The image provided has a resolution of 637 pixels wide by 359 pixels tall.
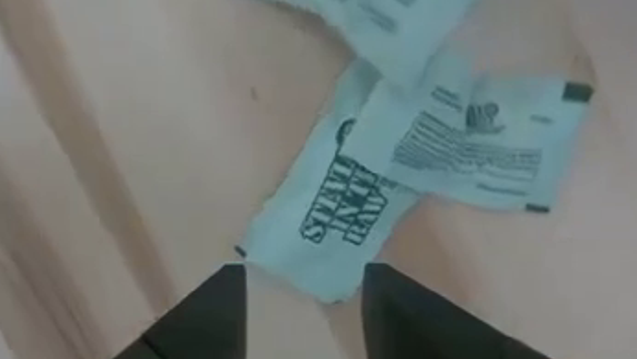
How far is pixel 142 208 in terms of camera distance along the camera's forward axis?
0.534 feet

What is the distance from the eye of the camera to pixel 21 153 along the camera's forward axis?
16.0 cm

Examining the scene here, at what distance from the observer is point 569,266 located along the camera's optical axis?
168 millimetres

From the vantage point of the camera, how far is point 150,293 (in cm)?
16.6

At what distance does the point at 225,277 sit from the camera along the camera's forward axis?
3.85 inches

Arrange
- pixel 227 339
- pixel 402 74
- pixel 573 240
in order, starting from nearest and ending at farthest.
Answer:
pixel 227 339 → pixel 402 74 → pixel 573 240

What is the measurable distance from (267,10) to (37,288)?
4.04 inches

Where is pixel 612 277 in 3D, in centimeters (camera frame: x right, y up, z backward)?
(7.8, -2.6, -16.9)

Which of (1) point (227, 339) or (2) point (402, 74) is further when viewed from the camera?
(2) point (402, 74)

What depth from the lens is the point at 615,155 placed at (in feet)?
0.54

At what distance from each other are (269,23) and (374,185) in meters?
0.05

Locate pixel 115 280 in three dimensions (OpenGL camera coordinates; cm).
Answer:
(-5.8, -2.9, -16.5)

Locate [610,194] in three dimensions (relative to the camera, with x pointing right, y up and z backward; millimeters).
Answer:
(76, -4, -166)

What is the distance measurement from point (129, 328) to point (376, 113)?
93mm

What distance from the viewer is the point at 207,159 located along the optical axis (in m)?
0.16

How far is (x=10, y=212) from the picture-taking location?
0.16 meters

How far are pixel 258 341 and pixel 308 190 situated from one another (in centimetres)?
4.7

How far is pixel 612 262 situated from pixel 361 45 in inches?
3.54

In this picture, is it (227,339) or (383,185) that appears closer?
(227,339)

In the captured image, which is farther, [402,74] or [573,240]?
[573,240]

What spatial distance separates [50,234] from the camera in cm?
16.3

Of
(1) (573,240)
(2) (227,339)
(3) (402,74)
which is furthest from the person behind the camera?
(1) (573,240)

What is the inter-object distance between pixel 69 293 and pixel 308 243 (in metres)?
0.07
